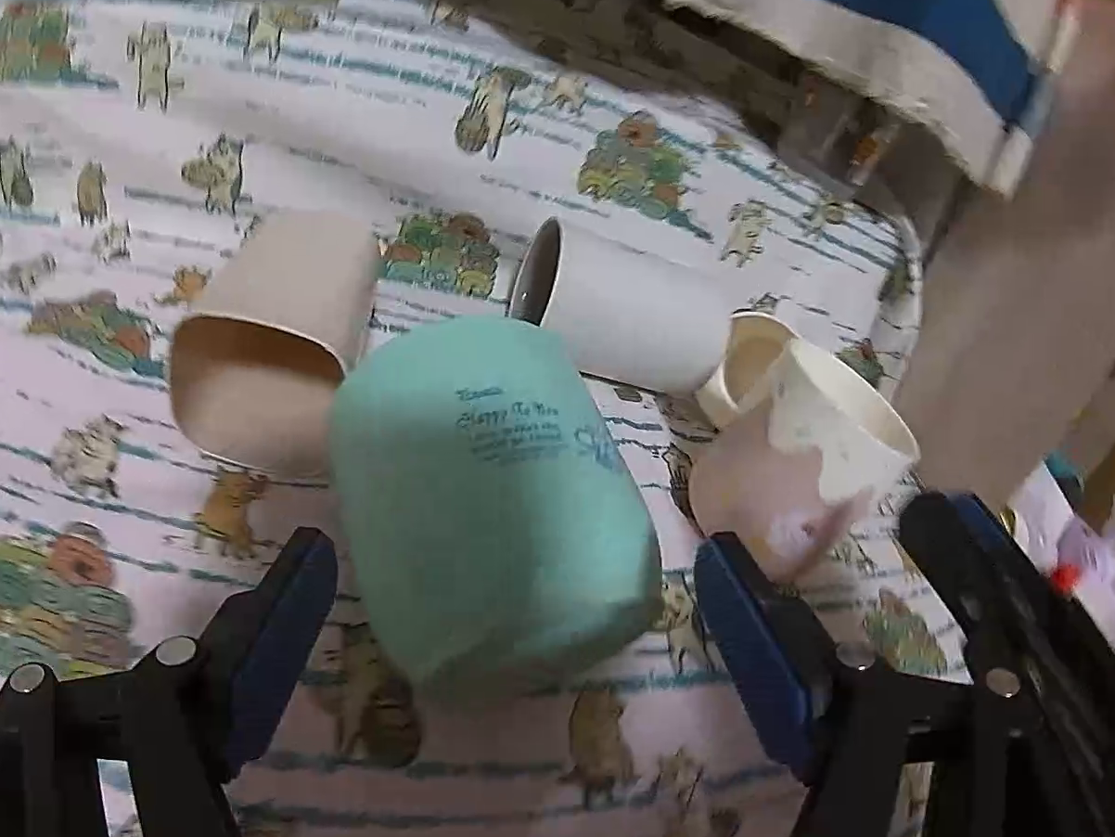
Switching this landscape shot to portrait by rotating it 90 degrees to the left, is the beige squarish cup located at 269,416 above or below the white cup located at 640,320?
Below.

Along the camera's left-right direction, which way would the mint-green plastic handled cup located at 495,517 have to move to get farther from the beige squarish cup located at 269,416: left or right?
Right.

